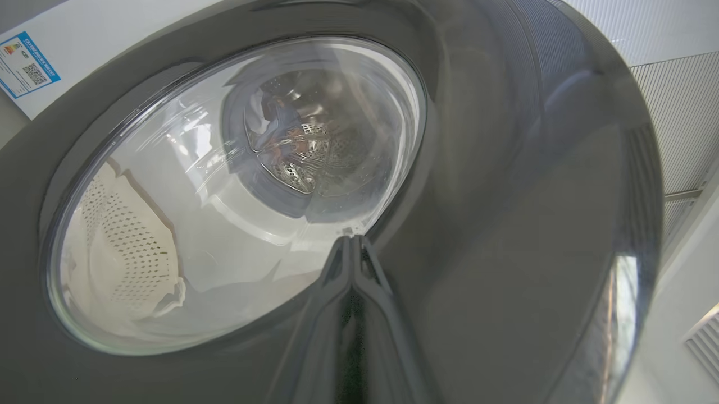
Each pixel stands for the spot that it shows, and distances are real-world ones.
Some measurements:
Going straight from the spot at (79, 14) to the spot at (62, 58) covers 0.077 metres.
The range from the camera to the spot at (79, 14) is 0.311 metres.
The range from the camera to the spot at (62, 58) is 0.345 metres.
